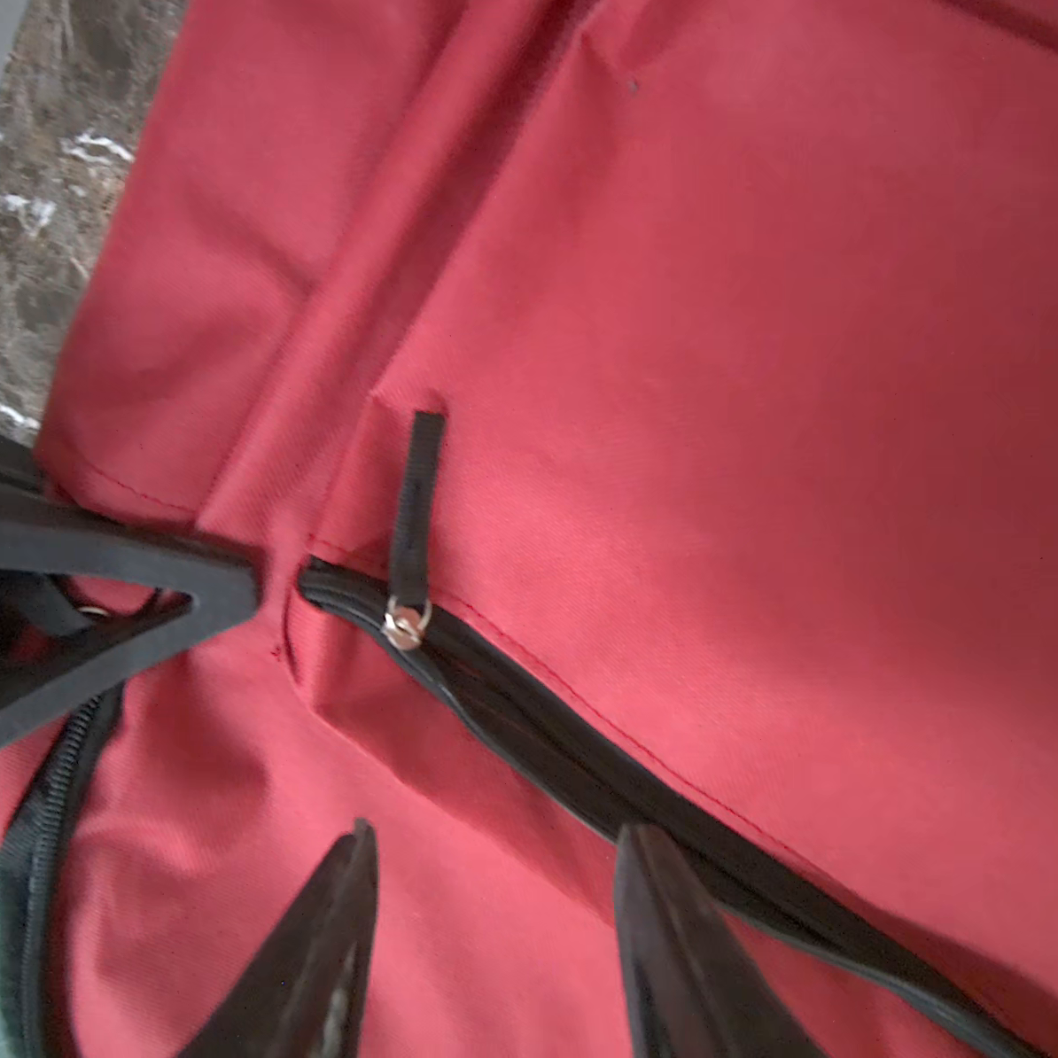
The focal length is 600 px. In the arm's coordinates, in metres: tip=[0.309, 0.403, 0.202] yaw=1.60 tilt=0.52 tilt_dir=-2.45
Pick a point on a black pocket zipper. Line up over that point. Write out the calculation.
Black pocket zipper: at (569, 758)
Going straight down, the gripper lands at: (572, 735)
Offset right in the picture ≈ 0.000 m
Offset up in the picture ≈ -0.005 m
Picture right, in the arm's axes = (cos(yaw), sin(yaw)) = (cos(1.60), sin(1.60)) = (-0.029, 1.000)
Picture up, in the arm's axes = (-sin(yaw), cos(yaw)) = (-1.000, -0.029)
Move = offset right * picture right + offset up * picture up = 0.000 * (-0.029, 1.000) + (-0.005) * (-1.000, -0.029) = (0.005, 0.000) m
New position = tip + move = (0.309, 0.403) + (0.005, 0.000) = (0.314, 0.403) m
Distance to move = sqrt(0.005^2 + 0.000^2) = 0.005 m
Already lined up (within 0.02 m)? 0.005 < 0.02, so yes
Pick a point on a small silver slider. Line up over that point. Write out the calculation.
Small silver slider: at (405, 630)
Going straight down, the gripper lands at: (572, 735)
Offset right in the picture ≈ -0.037 m
Offset up in the picture ≈ 0.024 m
Picture right, in the arm's axes = (cos(yaw), sin(yaw)) = (cos(1.60), sin(1.60)) = (-0.029, 1.000)
Picture up, in the arm's axes = (-sin(yaw), cos(yaw)) = (-1.000, -0.029)
Move = offset right * picture right + offset up * picture up = -0.037 * (-0.029, 1.000) + 0.024 * (-1.000, -0.029) = (-0.023, -0.038) m
New position = tip + move = (0.309, 0.403) + (-0.023, -0.038) = (0.286, 0.365) m
Distance to move = sqrt((-0.023)^2 + (-0.038)^2) = 0.044 m
Already lined up (within 0.02 m)? 0.044 >= 0.02, so no
